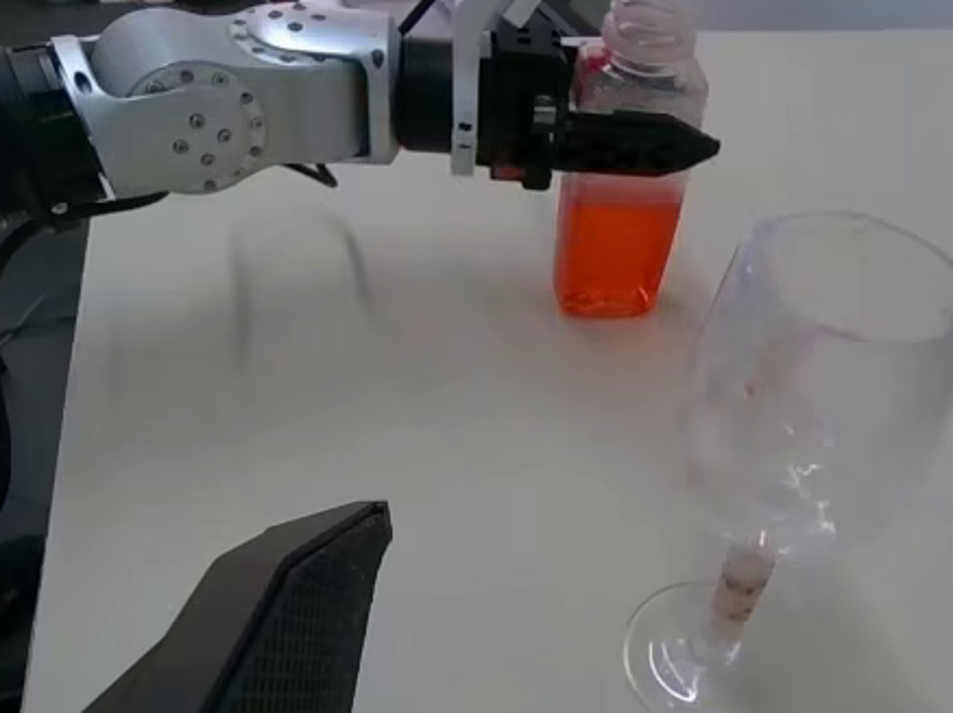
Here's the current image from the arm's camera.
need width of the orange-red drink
5.8 centimetres.
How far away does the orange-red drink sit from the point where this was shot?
43.0 centimetres.
